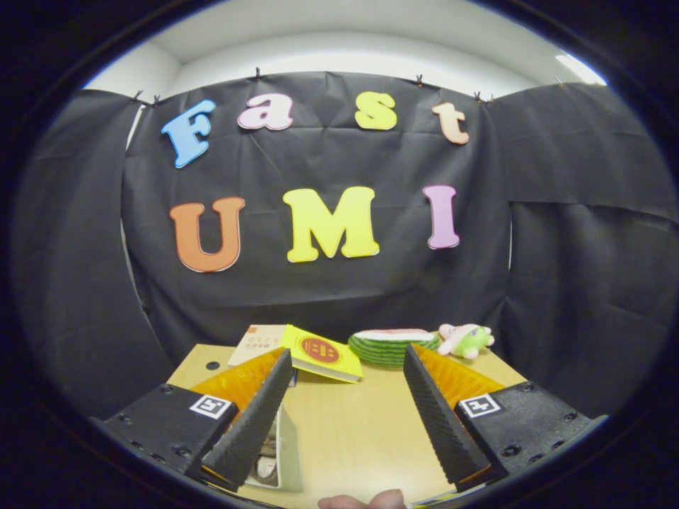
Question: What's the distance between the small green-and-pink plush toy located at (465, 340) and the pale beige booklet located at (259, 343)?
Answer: About 66.3 cm

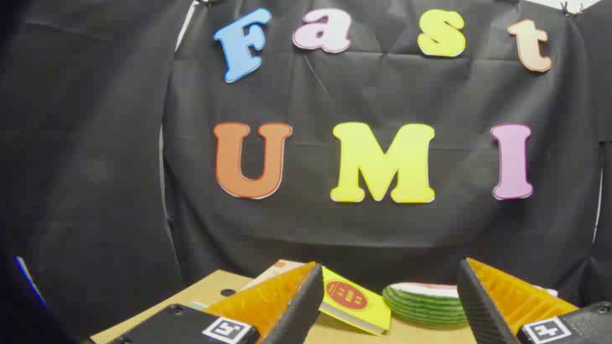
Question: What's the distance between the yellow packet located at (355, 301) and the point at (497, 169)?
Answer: About 65.6 cm

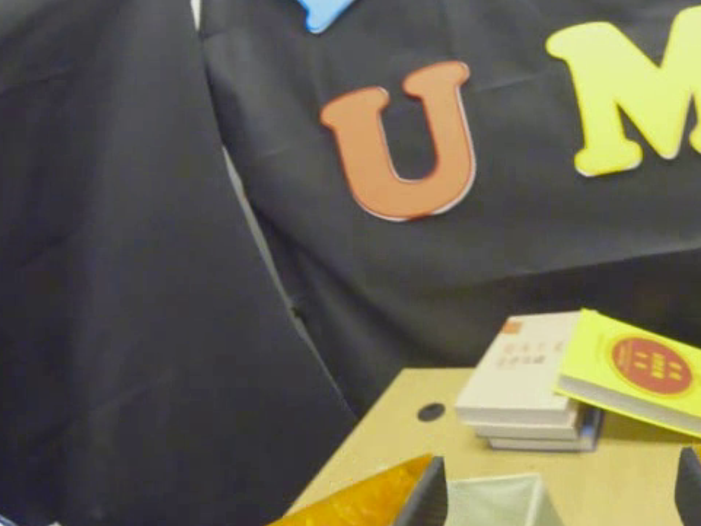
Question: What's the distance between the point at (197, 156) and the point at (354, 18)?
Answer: About 45.6 cm

